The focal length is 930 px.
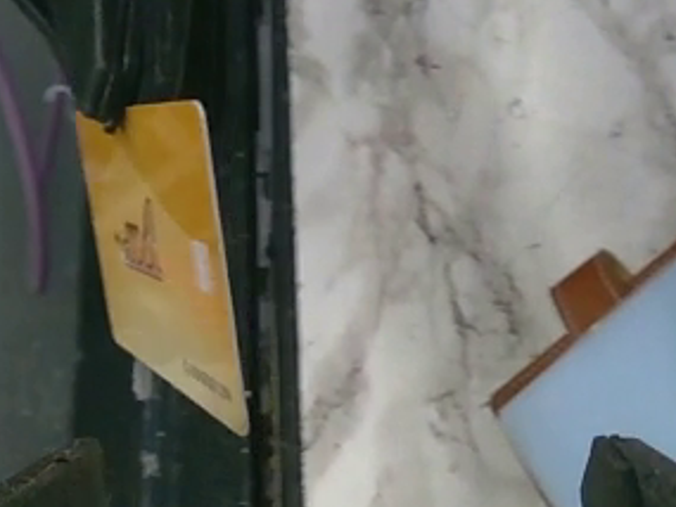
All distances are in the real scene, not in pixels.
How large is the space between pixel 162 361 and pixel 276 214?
0.255 m

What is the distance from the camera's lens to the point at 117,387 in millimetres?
457

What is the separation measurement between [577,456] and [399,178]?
0.154 metres

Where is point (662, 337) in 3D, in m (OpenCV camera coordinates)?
(0.092, 0.024, 0.258)

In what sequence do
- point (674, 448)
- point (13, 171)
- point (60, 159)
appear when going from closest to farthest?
point (674, 448)
point (60, 159)
point (13, 171)

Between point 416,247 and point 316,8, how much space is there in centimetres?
15.6

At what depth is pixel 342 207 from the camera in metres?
0.398

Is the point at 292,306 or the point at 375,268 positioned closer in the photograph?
the point at 375,268

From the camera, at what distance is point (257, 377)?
1.324ft

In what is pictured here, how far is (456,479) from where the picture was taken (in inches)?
12.25

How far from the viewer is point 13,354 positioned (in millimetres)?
539

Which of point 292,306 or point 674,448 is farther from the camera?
point 292,306

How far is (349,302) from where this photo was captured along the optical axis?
0.375 m

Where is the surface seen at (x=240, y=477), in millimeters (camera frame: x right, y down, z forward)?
(-40, 94, 383)

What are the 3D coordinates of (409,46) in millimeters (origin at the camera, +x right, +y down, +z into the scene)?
(31, -88, 405)

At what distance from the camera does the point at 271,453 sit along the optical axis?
0.383 metres

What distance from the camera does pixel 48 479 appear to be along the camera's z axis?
125mm

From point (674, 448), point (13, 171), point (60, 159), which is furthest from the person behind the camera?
point (13, 171)

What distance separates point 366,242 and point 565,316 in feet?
0.370

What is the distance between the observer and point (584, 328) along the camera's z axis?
0.279m

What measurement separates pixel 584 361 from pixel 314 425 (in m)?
0.130

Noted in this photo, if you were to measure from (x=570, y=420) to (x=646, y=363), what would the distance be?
28 millimetres

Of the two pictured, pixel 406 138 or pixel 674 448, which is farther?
pixel 406 138
